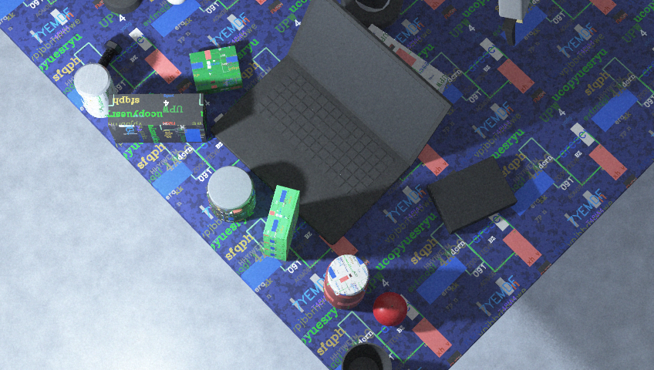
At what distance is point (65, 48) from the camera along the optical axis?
2.16 m

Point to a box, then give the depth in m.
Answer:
[157,118], 2.025 m

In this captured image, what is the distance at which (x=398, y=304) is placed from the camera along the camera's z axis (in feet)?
6.55

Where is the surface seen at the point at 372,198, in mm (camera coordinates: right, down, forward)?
(84, 25, 2093)

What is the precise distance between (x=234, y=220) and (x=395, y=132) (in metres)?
0.34

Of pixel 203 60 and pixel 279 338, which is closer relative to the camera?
pixel 203 60

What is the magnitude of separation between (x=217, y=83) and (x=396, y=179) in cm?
38.5

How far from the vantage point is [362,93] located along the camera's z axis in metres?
2.09

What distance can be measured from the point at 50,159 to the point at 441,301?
4.704 ft

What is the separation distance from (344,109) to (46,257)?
1.21m

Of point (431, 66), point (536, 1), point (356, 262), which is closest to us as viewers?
point (356, 262)

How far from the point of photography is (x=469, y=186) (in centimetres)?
209.1

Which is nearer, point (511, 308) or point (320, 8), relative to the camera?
point (320, 8)

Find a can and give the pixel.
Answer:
[94,89]

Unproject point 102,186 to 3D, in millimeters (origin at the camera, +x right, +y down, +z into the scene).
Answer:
(-614, 5, 3058)

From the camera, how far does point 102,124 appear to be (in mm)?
2124

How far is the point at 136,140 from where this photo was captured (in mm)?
2102

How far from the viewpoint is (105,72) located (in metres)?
2.02

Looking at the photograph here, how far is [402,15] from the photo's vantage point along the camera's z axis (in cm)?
221.2
